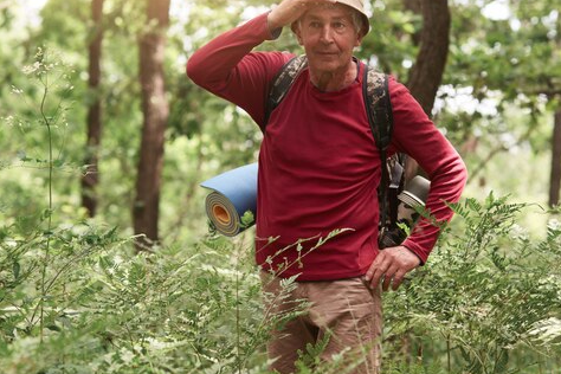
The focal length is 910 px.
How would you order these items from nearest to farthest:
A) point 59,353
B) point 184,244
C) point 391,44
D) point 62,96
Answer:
point 59,353 → point 62,96 → point 184,244 → point 391,44

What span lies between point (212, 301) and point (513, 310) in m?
1.40

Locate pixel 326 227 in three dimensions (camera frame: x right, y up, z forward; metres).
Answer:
(0.21, -0.19, 4.26)

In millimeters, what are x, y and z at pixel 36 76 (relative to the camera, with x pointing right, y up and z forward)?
(-1046, 474, 3904)

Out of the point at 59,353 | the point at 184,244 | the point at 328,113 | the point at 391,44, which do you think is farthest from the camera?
the point at 391,44

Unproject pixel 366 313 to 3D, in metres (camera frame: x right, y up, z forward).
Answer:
(0.40, -0.59, 4.26)

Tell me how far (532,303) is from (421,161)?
33.3 inches

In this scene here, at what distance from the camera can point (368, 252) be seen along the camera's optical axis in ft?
14.2

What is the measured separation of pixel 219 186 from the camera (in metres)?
4.68

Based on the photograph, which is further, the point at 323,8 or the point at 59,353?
the point at 323,8

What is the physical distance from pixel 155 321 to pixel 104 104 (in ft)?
63.1

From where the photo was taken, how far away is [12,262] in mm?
4080

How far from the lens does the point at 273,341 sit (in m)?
4.52

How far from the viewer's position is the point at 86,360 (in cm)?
341

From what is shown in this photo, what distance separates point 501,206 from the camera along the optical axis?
414 cm

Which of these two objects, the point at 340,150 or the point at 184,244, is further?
the point at 184,244

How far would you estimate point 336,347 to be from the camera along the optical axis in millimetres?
4196

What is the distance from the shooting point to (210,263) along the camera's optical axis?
20.8ft

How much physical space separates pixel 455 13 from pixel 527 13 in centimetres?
301

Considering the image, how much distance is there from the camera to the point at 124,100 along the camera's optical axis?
2183 centimetres

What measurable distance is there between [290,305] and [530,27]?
45.6 ft

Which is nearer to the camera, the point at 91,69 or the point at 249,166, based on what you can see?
the point at 249,166

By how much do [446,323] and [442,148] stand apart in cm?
82
